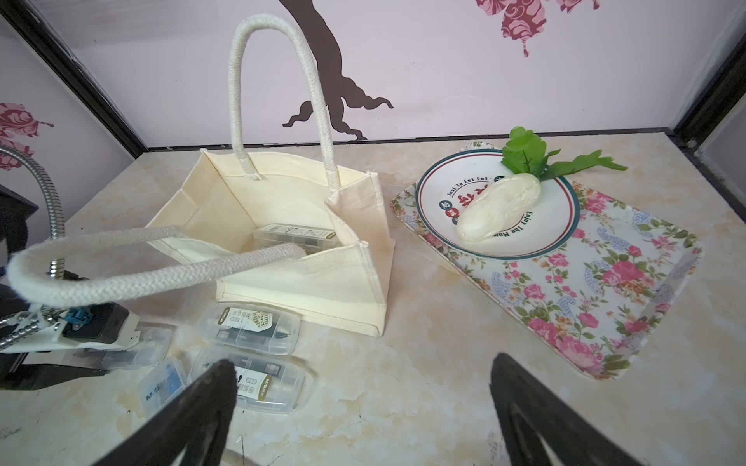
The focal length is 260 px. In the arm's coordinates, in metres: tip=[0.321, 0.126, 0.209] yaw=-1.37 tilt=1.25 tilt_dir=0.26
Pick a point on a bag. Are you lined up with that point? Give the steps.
Bag: at (242, 191)
Spot straight below the gripper: (405, 450)
Offset right in the picture ≈ -0.179 m
Offset up in the picture ≈ 0.239 m
Picture right, in the arm's axes = (cos(yaw), sin(yaw)) = (cos(-1.37), sin(-1.37)) = (0.199, -0.980)
Picture up, in the arm's axes = (-sin(yaw), cos(yaw)) = (0.980, 0.199)
Move = offset right * picture right + offset up * picture up = -0.179 * (0.199, -0.980) + 0.239 * (0.980, 0.199) = (0.199, 0.223) m
New position = tip + move = (0.321, 0.126) + (0.199, 0.223) = (0.520, 0.349) m
Distance to move = sqrt(0.199^2 + 0.223^2) = 0.299 m
Lined up (within 0.02 m)? 0.299 >= 0.02, so no
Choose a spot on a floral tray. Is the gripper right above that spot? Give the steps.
Floral tray: at (591, 295)
Spot straight below the gripper: (405, 450)
Offset right in the picture ≈ 0.215 m
Offset up in the picture ≈ 0.119 m
Picture right, in the arm's axes = (cos(yaw), sin(yaw)) = (cos(-1.37), sin(-1.37)) = (0.199, -0.980)
Picture up, in the arm's axes = (-sin(yaw), cos(yaw)) = (0.980, 0.199)
Move = offset right * picture right + offset up * picture up = 0.215 * (0.199, -0.980) + 0.119 * (0.980, 0.199) = (0.159, -0.187) m
New position = tip + move = (0.321, 0.126) + (0.159, -0.187) = (0.480, -0.061) m
Distance to move = sqrt(0.159^2 + (-0.187)^2) = 0.245 m
Lined up (within 0.02 m)? 0.245 >= 0.02, so no
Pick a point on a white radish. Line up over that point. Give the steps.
White radish: at (498, 207)
Spot straight below the gripper: (405, 450)
Offset right in the picture ≈ 0.138 m
Offset up in the picture ≈ 0.203 m
Picture right, in the arm's axes = (cos(yaw), sin(yaw)) = (cos(-1.37), sin(-1.37)) = (0.199, -0.980)
Picture up, in the arm's axes = (-sin(yaw), cos(yaw)) = (0.980, 0.199)
Move = offset right * picture right + offset up * picture up = 0.138 * (0.199, -0.980) + 0.203 * (0.980, 0.199) = (0.226, -0.095) m
New position = tip + move = (0.321, 0.126) + (0.226, -0.095) = (0.547, 0.031) m
Distance to move = sqrt(0.226^2 + (-0.095)^2) = 0.245 m
Lined up to begin with (within 0.02 m)? 0.245 >= 0.02, so no
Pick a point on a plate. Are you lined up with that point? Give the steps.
Plate: at (459, 177)
Spot straight below the gripper: (405, 450)
Offset right in the picture ≈ 0.121 m
Offset up in the picture ≈ 0.311 m
Picture right, in the arm's axes = (cos(yaw), sin(yaw)) = (cos(-1.37), sin(-1.37)) = (0.199, -0.980)
Picture up, in the arm's axes = (-sin(yaw), cos(yaw)) = (0.980, 0.199)
Move = offset right * picture right + offset up * picture up = 0.121 * (0.199, -0.980) + 0.311 * (0.980, 0.199) = (0.329, -0.057) m
New position = tip + move = (0.321, 0.126) + (0.329, -0.057) = (0.650, 0.069) m
Distance to move = sqrt(0.329^2 + (-0.057)^2) = 0.334 m
Lined up (within 0.02 m)? 0.334 >= 0.02, so no
